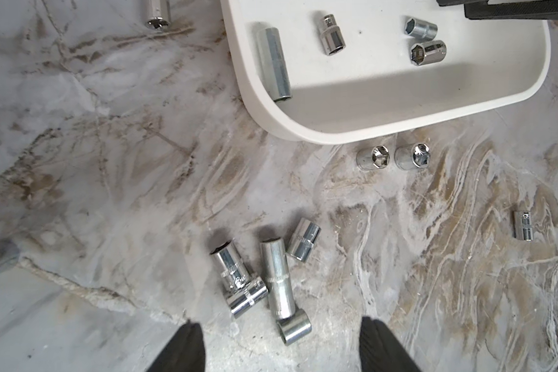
Measure the sideways offset of the short chrome socket at [427, 53] from the jaws.
right 12.0 cm

Along the gripper's axis, how far is the short chrome socket at [427, 53] ahead of the jaws?
about 21.8 cm

